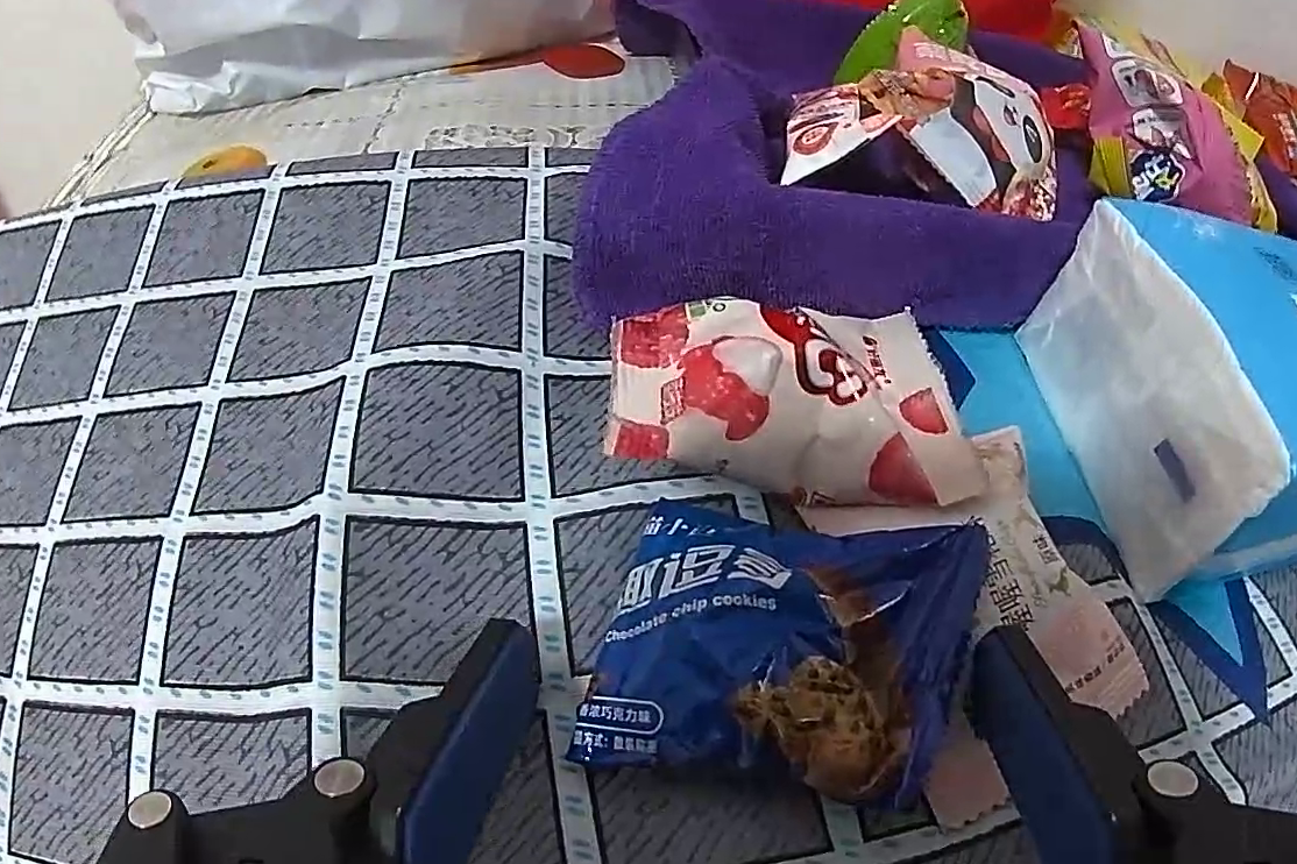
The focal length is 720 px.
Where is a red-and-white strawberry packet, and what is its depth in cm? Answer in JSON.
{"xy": [780, 403], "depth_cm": 13.2}
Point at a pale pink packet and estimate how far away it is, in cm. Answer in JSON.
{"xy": [1060, 607], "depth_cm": 12.0}
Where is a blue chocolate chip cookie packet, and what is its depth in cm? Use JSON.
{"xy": [780, 665], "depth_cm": 10.6}
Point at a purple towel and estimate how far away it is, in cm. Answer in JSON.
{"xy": [827, 222], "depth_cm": 15.8}
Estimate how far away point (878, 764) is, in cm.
9.9
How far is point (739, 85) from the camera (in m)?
0.195
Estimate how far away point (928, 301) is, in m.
0.180
